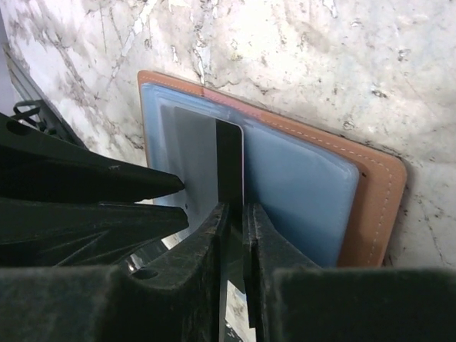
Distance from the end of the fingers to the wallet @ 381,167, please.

7.0 centimeters

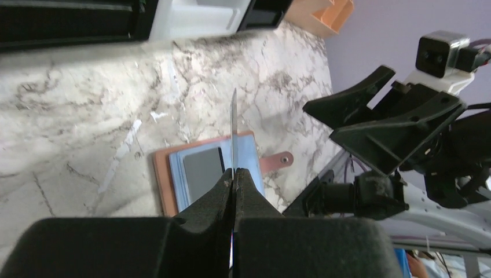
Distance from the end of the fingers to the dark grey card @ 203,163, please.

10.0 centimeters

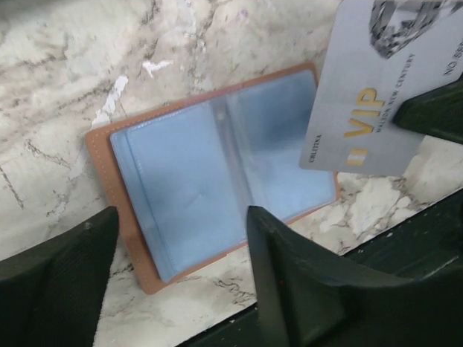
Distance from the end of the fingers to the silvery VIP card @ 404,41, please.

11.4 centimeters

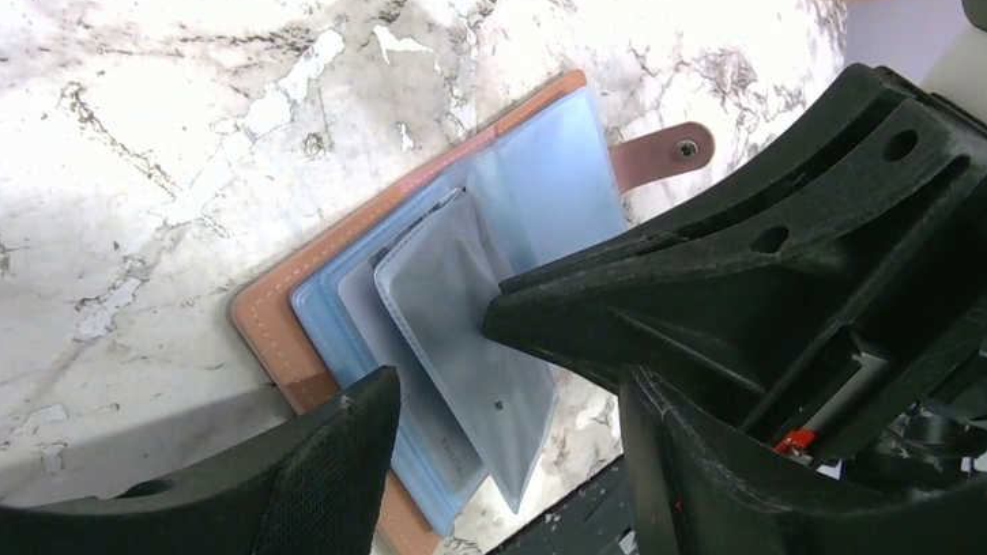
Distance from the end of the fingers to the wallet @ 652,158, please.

14.0 centimeters

